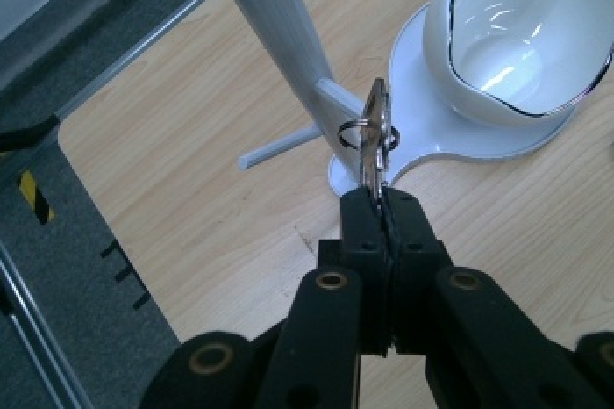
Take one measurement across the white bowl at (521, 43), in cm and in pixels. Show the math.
Actual size ≈ 12.9 cm
Edge pixels: (425, 57), (613, 57)
Apparent size = 613 - 425 = 188 px
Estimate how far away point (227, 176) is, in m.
0.371
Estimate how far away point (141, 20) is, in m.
1.156
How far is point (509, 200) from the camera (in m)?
0.325
